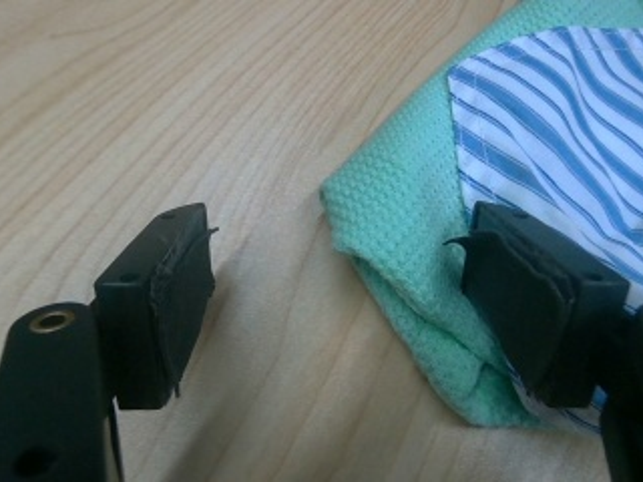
Input: How far is the surface at x=57, y=189 from me, looking through this camera? Use a full sentence.
Output: Relative to the camera, the surface at x=57, y=189 sits at a depth of 0.116 m.
Input: Estimate depth: the striped cloth located at x=607, y=131. Use a full sentence.
Output: The range from the camera to the striped cloth located at x=607, y=131 is 0.112 m.
Input: hey which is further back, the surface at x=485, y=151 or the surface at x=213, y=39
Use a full sentence.
Output: Seen from the camera, of the surface at x=485, y=151 and the surface at x=213, y=39 the further one is the surface at x=213, y=39.
Input: Estimate, in the real 3D scene, the distance from the striped cloth located at x=607, y=131 to the surface at x=485, y=151. Use a full sentence.
Output: The surface at x=485, y=151 lies at a distance from the striped cloth located at x=607, y=131 of about 0.036 m.
Input: what is distance between the surface at x=123, y=374 and the surface at x=213, y=39
Use a full sentence.
Output: The segment joining the surface at x=123, y=374 and the surface at x=213, y=39 has a length of 0.117 m.
Input: How far is the surface at x=260, y=141 from me, looking through this camera? Use a full sentence.
Output: The z-distance from the camera to the surface at x=260, y=141 is 0.128 m.
Input: distance camera the surface at x=268, y=264
Use a full sentence.
Output: Relative to the camera, the surface at x=268, y=264 sits at a depth of 0.111 m.
